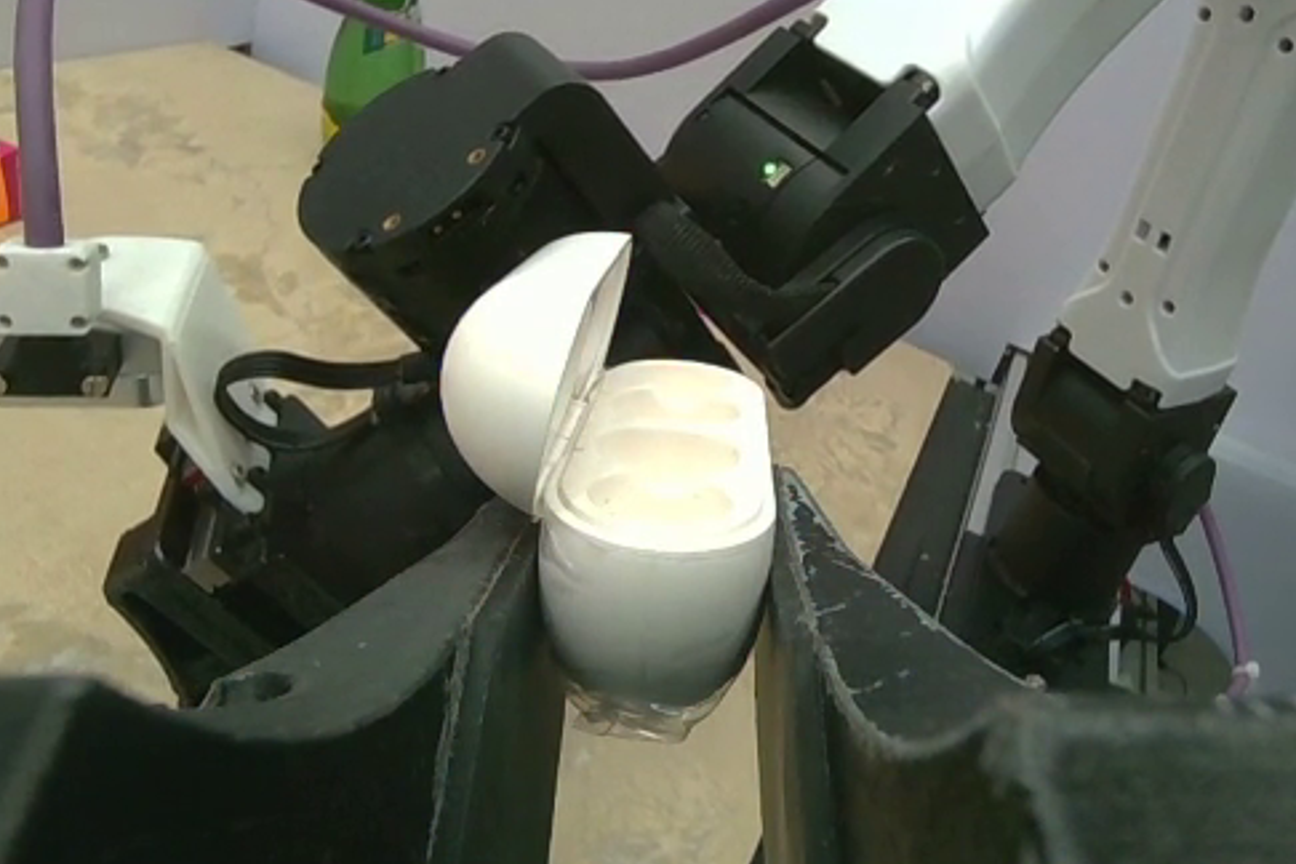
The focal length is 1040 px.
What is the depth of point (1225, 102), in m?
0.39
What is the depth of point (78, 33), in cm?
79.2
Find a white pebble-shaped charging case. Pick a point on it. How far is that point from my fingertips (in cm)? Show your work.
Where the fingertips would meet: pixel (663, 487), depth ≈ 14.8 cm
White pebble-shaped charging case: pixel (636, 460), depth ≈ 11.2 cm
Forward = object depth - fingertip depth = 11.2 - 14.8 = -3.6 cm
Right of the fingertips ≈ -0.1 cm
Down from the fingertips ≈ -0.9 cm
Distance = √(forward² + right² + down²) = √((-3.6)² + (-0.1)² + (-0.9)²) = 3.7 cm
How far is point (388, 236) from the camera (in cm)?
21.0
